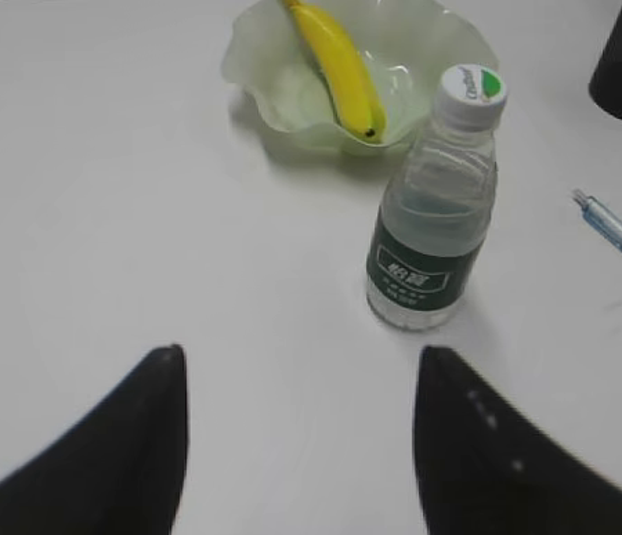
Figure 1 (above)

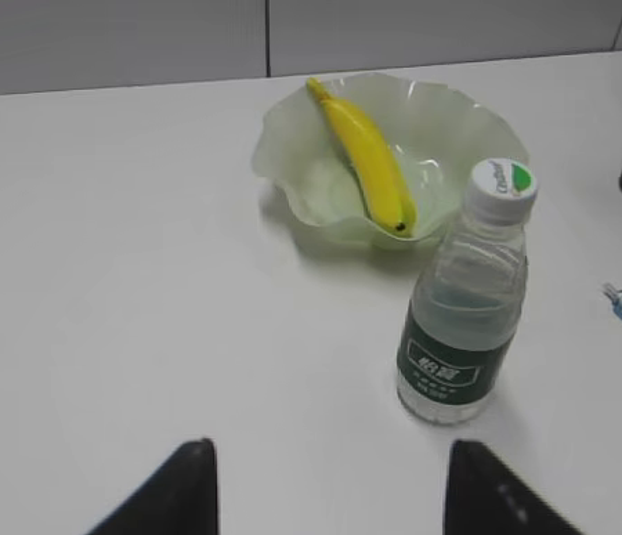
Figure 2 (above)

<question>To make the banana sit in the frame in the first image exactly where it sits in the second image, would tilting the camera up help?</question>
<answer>yes</answer>
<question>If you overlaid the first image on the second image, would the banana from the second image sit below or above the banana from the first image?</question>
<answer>below</answer>
